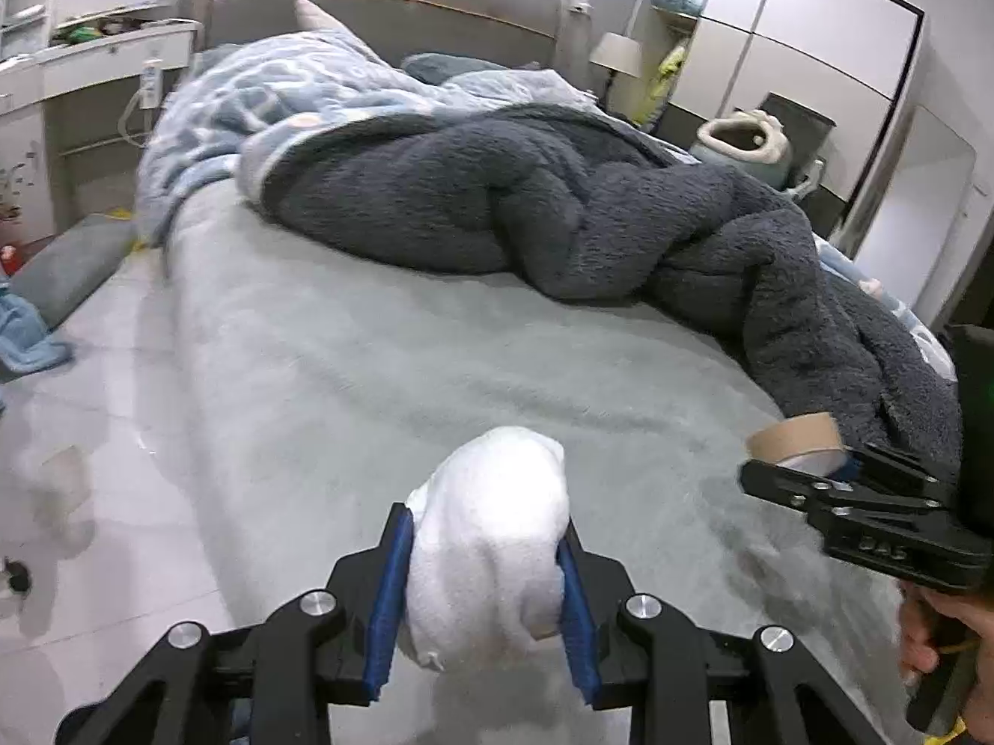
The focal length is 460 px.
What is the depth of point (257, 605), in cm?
20.0
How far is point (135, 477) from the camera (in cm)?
60.8
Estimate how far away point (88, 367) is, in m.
0.724
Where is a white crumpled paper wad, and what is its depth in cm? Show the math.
Pixel: (494, 512)
Edge pixels: (412, 546), (556, 552)
Size in pixels = sqrt((556 - 412)**2 + (552 - 546)**2) = 144 px
Real size ~ 3.4 cm
Depth = focal length * real size / size in pixels = 460 * 3.4 / 144 = 10.9 cm
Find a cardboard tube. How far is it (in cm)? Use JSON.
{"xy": [793, 437], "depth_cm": 18.5}
